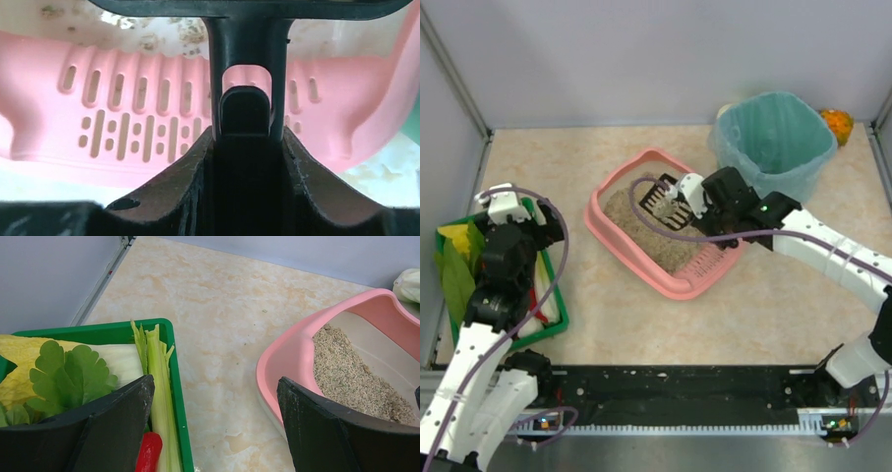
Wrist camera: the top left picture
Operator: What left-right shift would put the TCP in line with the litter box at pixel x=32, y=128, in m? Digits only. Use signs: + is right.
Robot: -0.108
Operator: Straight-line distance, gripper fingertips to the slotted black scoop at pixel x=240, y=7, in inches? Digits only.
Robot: 2.6
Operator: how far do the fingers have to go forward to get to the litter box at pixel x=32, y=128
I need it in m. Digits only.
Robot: 0.016
